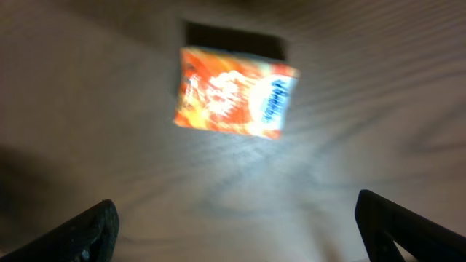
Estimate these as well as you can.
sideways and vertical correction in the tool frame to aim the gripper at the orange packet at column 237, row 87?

right 0.1 inches / up 1.3 inches

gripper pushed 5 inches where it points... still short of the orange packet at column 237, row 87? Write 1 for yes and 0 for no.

0

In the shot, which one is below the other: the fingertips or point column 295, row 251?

point column 295, row 251

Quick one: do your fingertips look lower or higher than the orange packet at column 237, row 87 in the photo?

lower

